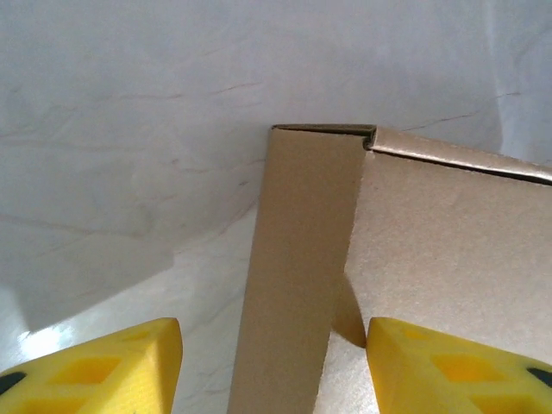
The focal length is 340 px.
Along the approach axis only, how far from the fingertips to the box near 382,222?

9 mm

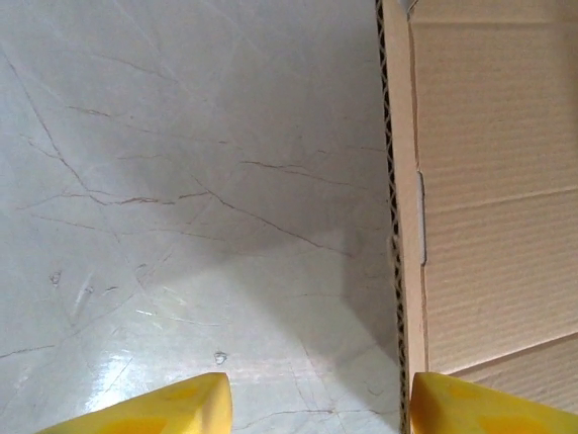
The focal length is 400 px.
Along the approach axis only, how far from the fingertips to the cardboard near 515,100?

110 mm

